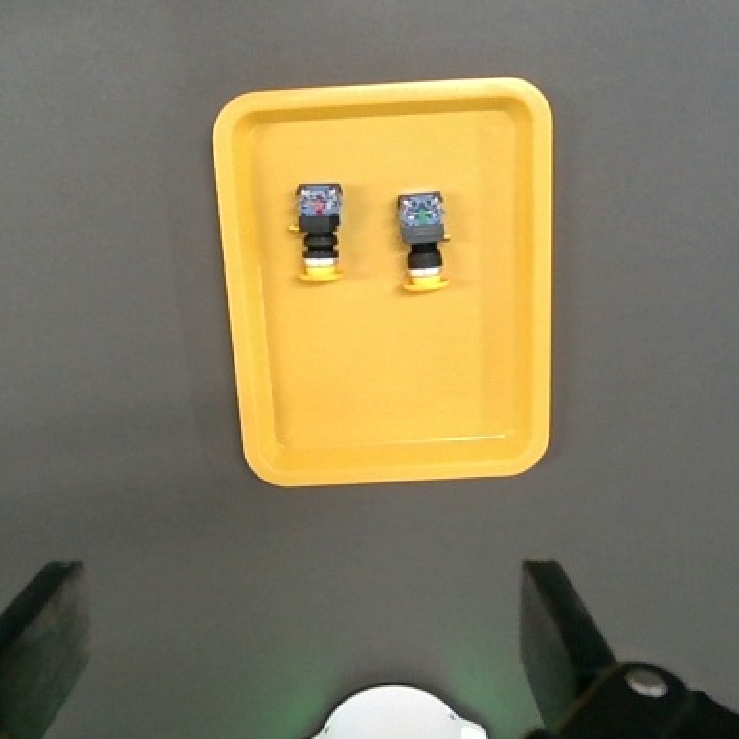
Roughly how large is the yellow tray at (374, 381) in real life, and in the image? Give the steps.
Physical size ≈ 33.4 cm
Opposite edges: (380, 84), (400, 480)
Size in pixels = √((400 - 380)² + (480 - 84)²) = 397 px
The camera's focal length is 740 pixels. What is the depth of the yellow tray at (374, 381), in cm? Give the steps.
Depth = focal length · physical size / size in pixels = 740 · 33.4 / 397 = 62.3 cm
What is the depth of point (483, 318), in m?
0.641
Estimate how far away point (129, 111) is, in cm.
60.4
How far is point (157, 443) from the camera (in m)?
0.678
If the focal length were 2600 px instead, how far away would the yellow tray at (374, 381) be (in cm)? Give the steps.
Depth = focal length · physical size / size in pixels = 2600 · 33.4 / 397 = 218.7 cm
